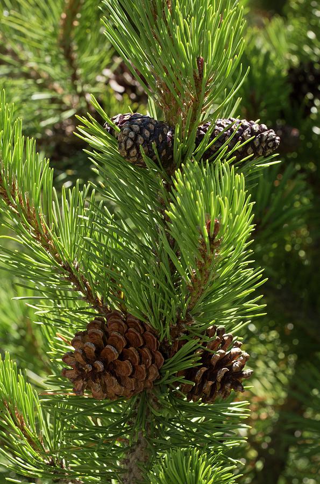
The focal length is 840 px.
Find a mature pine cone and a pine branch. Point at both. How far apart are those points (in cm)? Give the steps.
Mature pine cone: at (114, 357), depth: about 41.6 cm
Pine branch: at (204, 265), depth: about 38.3 cm
Gap in the image plane: about 6.3 cm
Depth gap = 41.6 - 38.3 = 3.3 cm
Total distance = sqrt(gap in the image plane^2 + depth gap^2) = sqrt(6.3^2 + 3.3^2) = 7.1 cm
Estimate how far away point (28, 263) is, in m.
0.429
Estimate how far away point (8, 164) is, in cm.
41.3
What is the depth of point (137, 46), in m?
0.413
